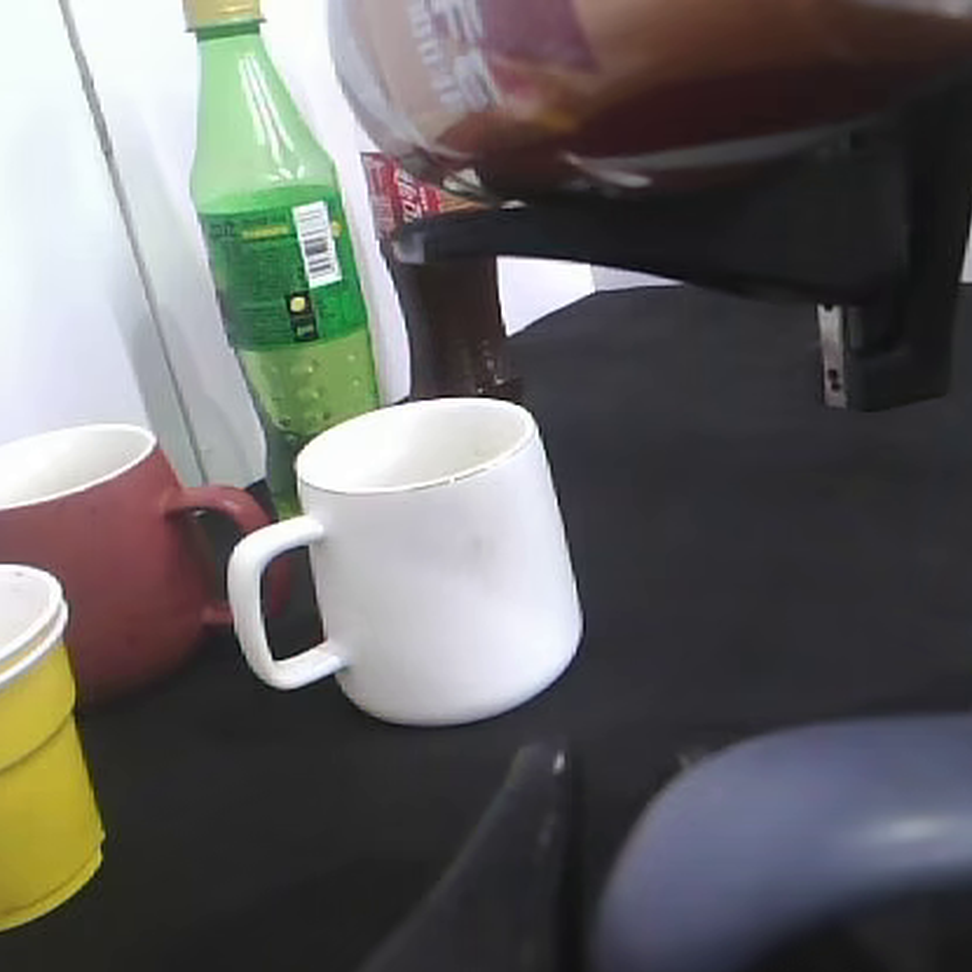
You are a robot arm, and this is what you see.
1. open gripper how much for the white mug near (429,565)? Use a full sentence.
The true width of the white mug near (429,565) is 11.1 centimeters.
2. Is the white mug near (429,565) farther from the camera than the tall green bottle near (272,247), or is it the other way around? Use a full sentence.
Comparing the tall green bottle near (272,247) and the white mug near (429,565), the more distant object is the tall green bottle.
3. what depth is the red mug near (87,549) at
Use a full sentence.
The distance from the camera to the red mug near (87,549) is 40.0 centimeters.
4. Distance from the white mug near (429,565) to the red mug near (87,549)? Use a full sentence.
A string stretched from the red mug near (87,549) to the white mug near (429,565) would measure 12.9 centimeters.
